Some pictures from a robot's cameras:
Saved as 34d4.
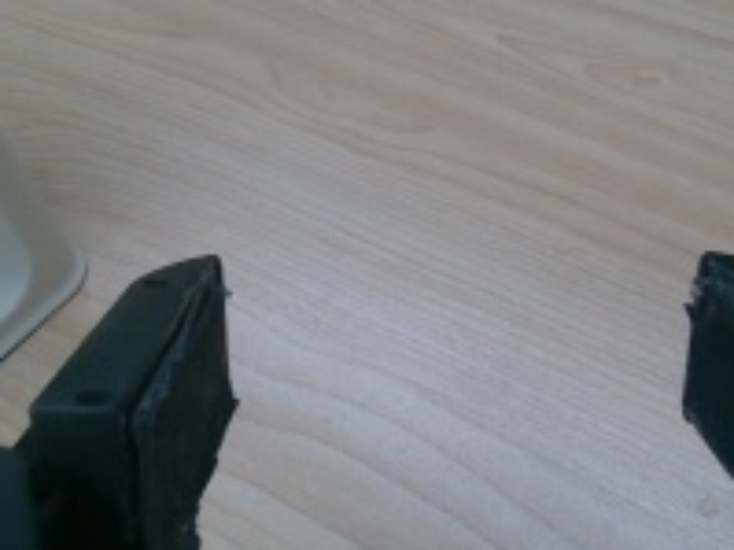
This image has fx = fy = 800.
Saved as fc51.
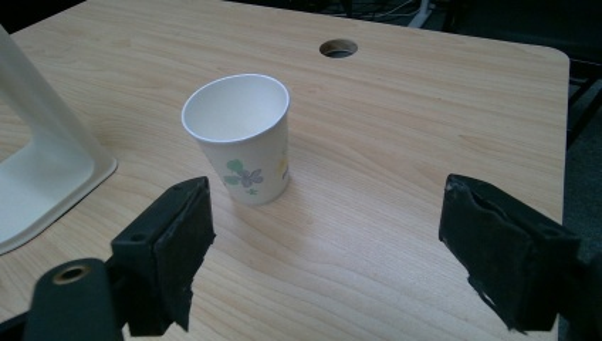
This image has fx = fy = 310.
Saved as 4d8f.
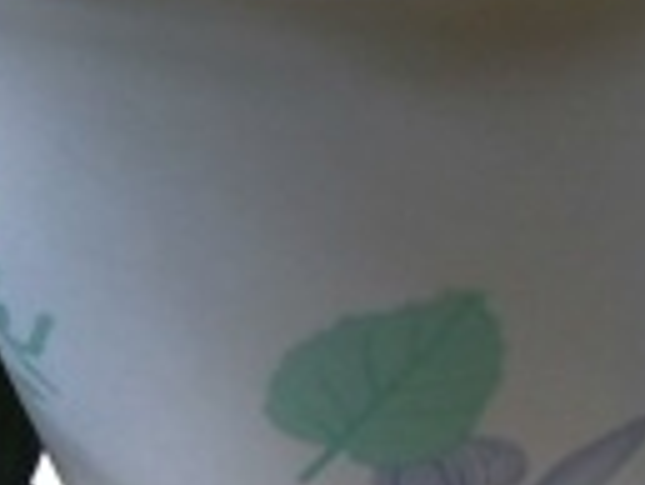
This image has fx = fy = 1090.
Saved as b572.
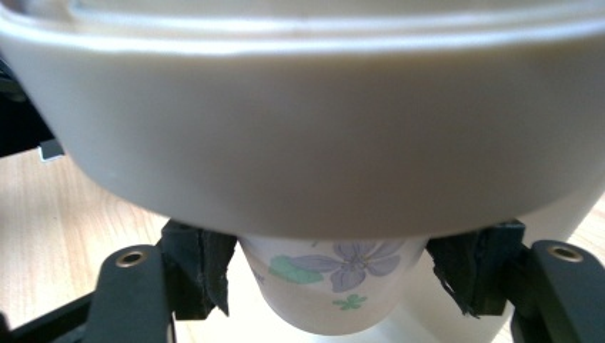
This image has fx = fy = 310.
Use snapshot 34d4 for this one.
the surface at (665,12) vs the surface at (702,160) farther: surface at (665,12)
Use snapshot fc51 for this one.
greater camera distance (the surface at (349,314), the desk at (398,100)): desk at (398,100)
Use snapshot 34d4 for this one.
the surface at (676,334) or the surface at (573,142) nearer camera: surface at (676,334)
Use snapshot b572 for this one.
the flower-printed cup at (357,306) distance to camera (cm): 8.2
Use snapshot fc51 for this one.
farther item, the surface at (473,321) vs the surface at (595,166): surface at (595,166)
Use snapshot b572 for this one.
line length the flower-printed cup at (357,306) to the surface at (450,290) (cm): 2.5
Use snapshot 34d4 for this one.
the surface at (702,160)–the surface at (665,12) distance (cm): 8.7
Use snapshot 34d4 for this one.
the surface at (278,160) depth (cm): 28.6
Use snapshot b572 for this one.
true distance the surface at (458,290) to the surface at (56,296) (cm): 25.2
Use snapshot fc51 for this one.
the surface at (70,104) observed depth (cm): 36.9
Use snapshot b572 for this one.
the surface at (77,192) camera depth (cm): 29.9
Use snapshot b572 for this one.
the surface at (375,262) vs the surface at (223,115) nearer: surface at (223,115)
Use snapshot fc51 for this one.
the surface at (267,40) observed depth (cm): 43.0
